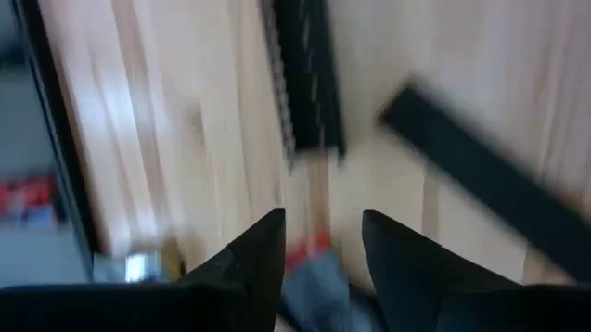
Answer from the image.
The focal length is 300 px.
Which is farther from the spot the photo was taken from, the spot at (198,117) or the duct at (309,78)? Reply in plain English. Between the duct at (309,78) and the spot at (198,117), the one that lies farther from the camera is the spot at (198,117).
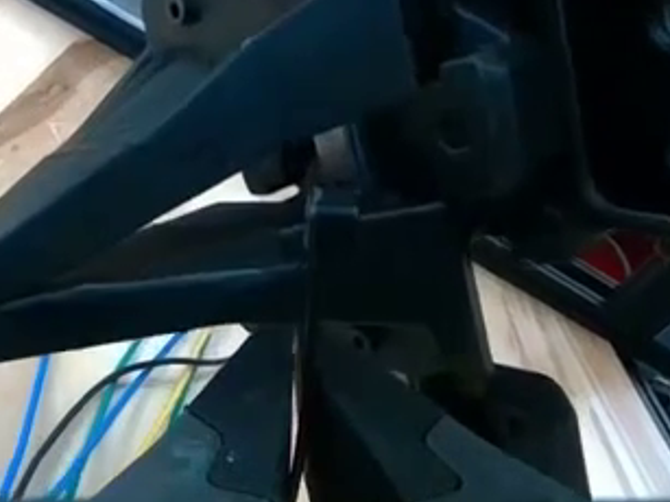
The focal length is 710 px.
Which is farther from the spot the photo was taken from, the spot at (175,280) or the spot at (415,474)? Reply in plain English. Between the spot at (415,474) and the spot at (175,280), the one that lies farther from the camera is the spot at (175,280).
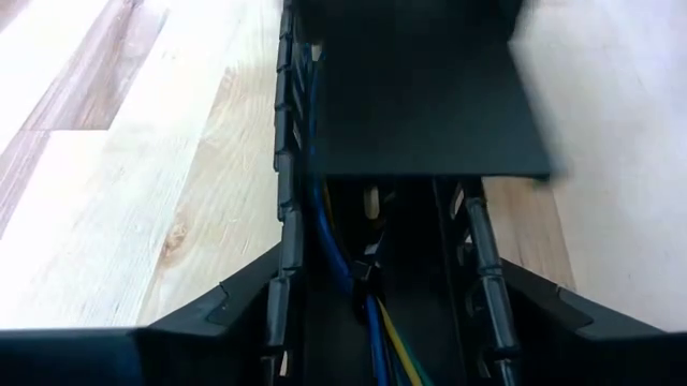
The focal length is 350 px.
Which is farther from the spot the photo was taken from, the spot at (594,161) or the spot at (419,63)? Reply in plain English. Between the spot at (419,63) and the spot at (594,161), the one that lies farther from the camera is the spot at (594,161).
